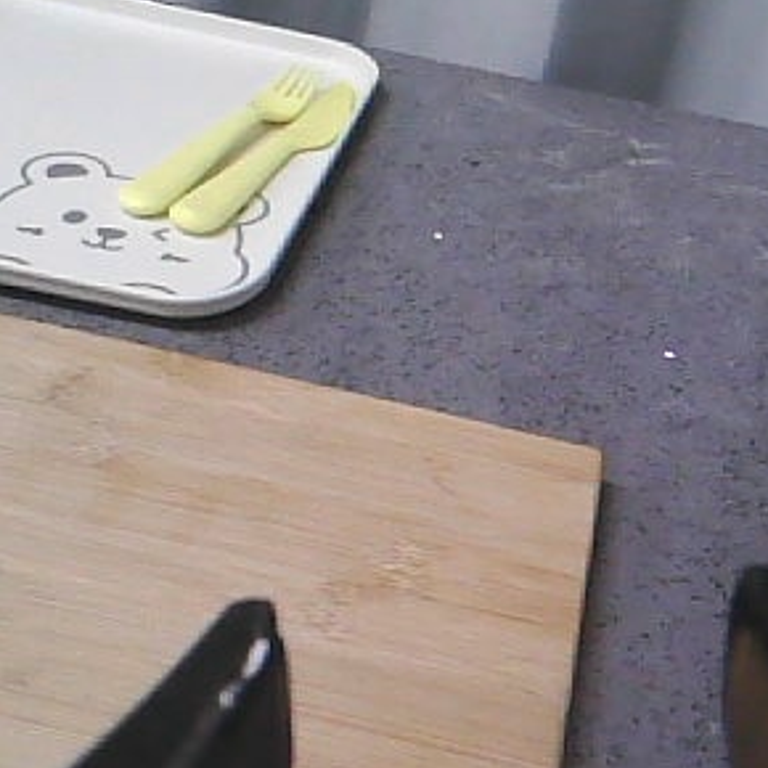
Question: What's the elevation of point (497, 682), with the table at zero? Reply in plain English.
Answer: Its height is 0.017 meters.

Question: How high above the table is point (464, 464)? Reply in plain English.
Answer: It's 0.017 meters up.

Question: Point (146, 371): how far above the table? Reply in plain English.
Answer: It's 0.017 meters up.

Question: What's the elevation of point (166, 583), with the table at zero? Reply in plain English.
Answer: It's 0.016 meters up.

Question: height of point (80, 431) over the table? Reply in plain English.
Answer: It's 0.017 meters up.

